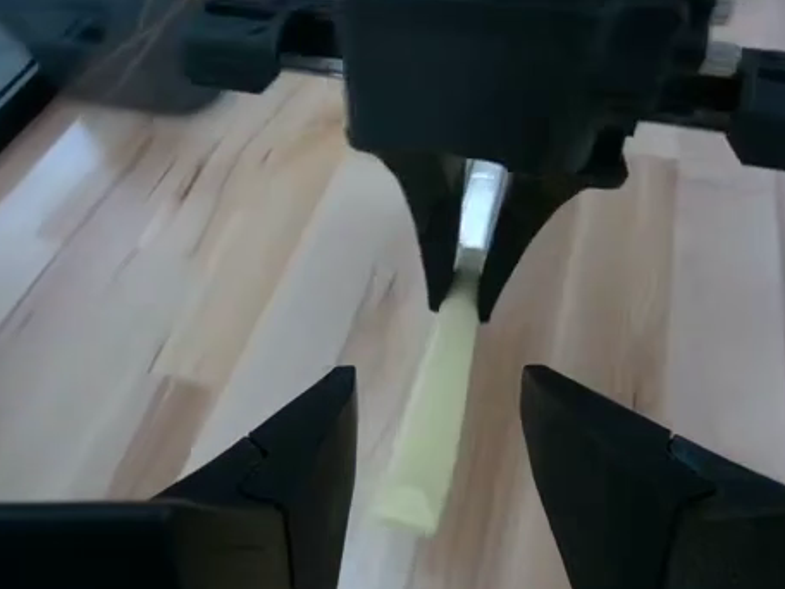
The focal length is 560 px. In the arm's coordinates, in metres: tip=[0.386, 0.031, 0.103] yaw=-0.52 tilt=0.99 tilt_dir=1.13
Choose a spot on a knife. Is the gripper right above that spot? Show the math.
Knife: at (436, 402)
Where the gripper would land: (454, 530)
Gap right in the image ≈ -0.003 m
Gap up in the image ≈ 0.023 m
Image right, in the arm's axes = (cos(yaw), sin(yaw)) = (cos(-0.52), sin(-0.52)) = (0.868, -0.497)
Image up, in the arm's axes = (-sin(yaw), cos(yaw)) = (0.497, 0.868)
Move = gap right * image right + gap up * image up = -0.003 * (0.868, -0.497) + 0.023 * (0.497, 0.868) = (0.009, 0.021) m
New position = tip + move = (0.386, 0.031) + (0.009, 0.021) = (0.395, 0.052) m
Length of the move = sqrt(0.009^2 + 0.021^2) = 0.023 m
Lined up (within 0.02 m)? 0.023 >= 0.02, so no
